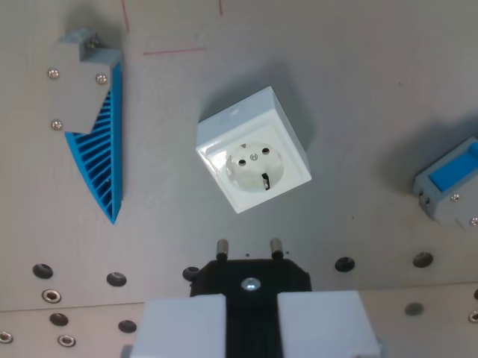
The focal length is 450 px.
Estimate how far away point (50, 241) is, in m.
0.399
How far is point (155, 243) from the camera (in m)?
0.397
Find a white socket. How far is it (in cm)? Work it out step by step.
Location: (249, 148)
Endpoints: (228, 108), (274, 196)
Size in pixels = √((274 − 228)² + (196 − 108)²) = 99 px
Actual size ≈ 7.2 cm
Depth = focal length × actual size / size in pixels = 450 × 7.2 / 99 = 32.7 cm
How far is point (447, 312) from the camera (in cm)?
45.0
